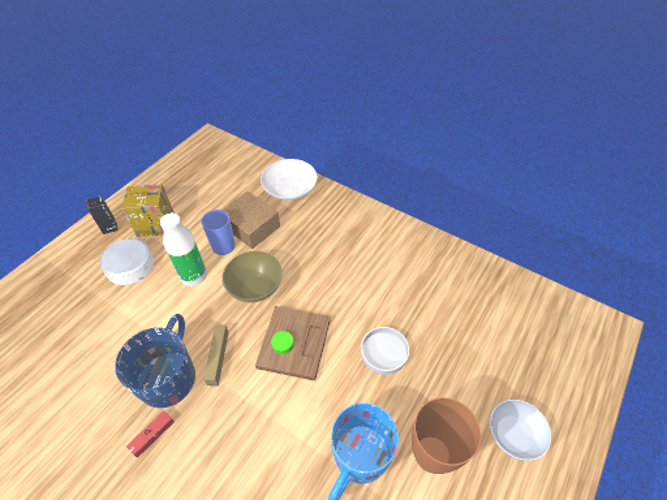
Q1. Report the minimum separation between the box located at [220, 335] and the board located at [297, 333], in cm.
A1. 5

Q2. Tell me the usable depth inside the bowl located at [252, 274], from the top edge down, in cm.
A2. 4

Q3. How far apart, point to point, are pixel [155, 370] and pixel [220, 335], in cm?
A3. 11

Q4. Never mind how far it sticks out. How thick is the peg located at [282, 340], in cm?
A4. 3

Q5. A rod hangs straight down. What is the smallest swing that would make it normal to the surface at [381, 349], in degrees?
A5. 0

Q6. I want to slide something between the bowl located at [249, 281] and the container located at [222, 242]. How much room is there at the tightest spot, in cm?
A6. 5

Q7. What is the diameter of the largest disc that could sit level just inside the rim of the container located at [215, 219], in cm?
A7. 5

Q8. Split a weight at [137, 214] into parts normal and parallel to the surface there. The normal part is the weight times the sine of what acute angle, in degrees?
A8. 2

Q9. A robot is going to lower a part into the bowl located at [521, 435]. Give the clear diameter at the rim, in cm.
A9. 8

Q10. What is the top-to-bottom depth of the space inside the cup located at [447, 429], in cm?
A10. 11

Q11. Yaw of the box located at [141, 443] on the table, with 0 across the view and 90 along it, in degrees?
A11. 50

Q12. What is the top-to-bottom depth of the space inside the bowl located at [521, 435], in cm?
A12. 2

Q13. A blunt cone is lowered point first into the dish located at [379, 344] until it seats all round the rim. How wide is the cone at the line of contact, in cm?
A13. 7

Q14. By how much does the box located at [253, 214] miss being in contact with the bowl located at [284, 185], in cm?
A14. 3

